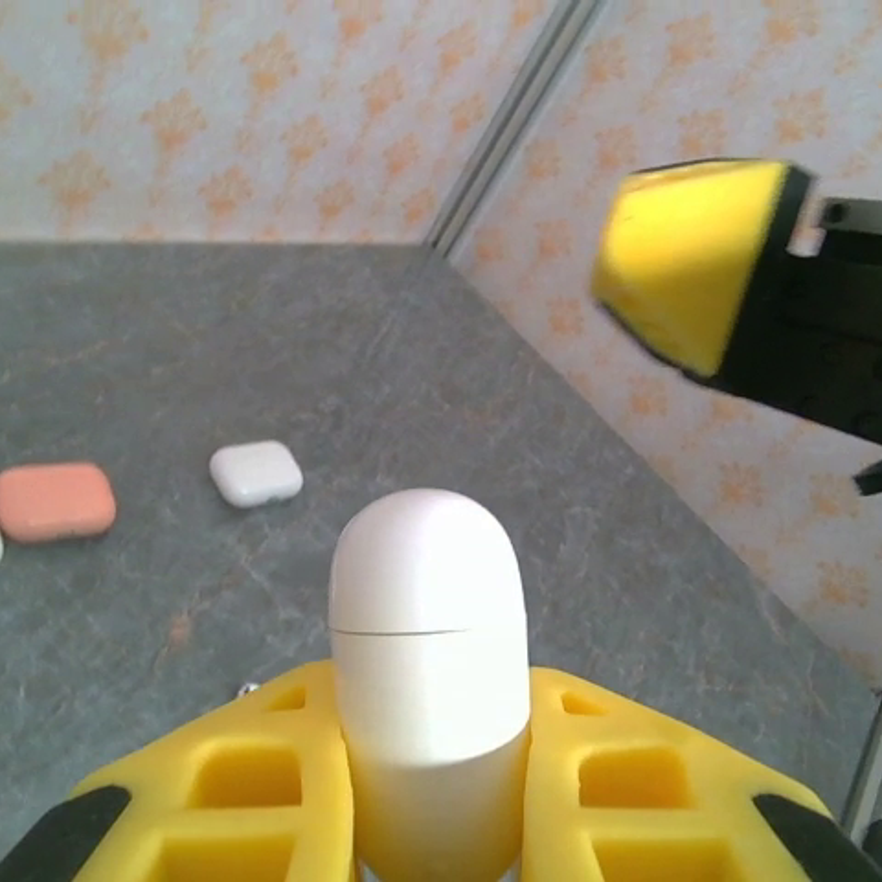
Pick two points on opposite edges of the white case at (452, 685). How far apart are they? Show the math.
True size: about 2.0 cm
Edges: (337, 693), (530, 680)
Size in the image = sqrt((530 - 337)^2 + (693 - 680)^2) = 193 px
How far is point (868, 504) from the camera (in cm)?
71.2
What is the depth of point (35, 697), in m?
0.333
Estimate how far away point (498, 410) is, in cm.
71.7
